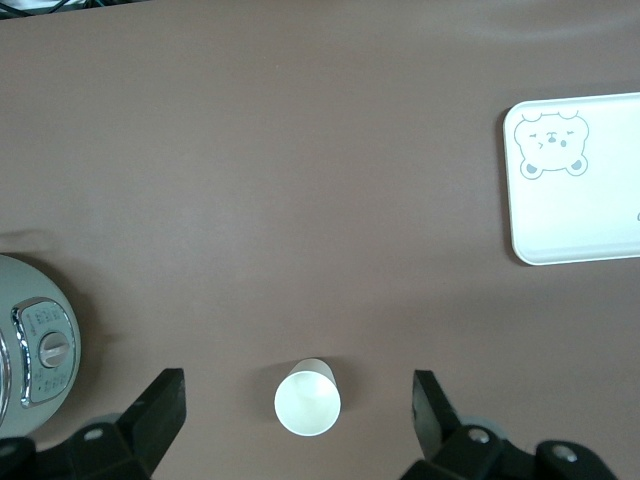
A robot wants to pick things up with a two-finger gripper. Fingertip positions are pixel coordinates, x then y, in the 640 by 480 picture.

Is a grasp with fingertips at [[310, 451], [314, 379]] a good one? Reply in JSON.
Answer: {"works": false, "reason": "finger_hits_object"}

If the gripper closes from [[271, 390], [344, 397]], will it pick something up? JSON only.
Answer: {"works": true}

